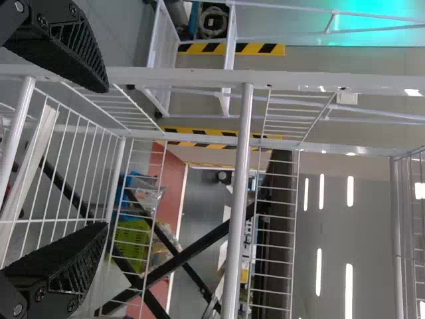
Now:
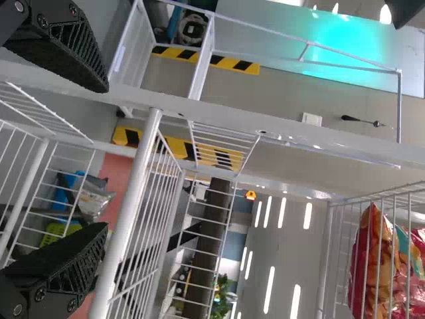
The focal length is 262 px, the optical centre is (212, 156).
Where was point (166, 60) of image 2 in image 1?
[192, 57]
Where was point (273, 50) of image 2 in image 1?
[297, 27]
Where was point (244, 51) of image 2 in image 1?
[267, 34]
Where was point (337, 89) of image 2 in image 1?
[369, 56]
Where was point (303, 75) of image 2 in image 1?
[331, 47]
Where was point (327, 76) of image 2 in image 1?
[357, 44]
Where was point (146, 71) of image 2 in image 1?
hidden
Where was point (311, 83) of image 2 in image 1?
[341, 54]
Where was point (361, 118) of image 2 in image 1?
hidden
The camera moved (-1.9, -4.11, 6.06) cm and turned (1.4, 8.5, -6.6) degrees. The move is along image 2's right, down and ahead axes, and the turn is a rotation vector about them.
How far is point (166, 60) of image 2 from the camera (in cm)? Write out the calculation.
In image 1: (192, 57)
Lens distortion: small
With the camera's turn undone = (192, 57) rotated by (-1.4, -8.5, 6.6) degrees = (164, 59)
Disparity in x = 164 - 166 = -2 px, too small to triangulate
Estimated depth ≈ 169.7 cm
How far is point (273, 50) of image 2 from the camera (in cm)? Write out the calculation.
In image 1: (297, 27)
Lens distortion: small
With the camera's turn undone = (297, 27) rotated by (-1.4, -8.5, 6.6) degrees = (268, 48)
Disparity in x = 268 - 273 = -5 px, too small to triangulate
Estimated depth ≈ 169.5 cm
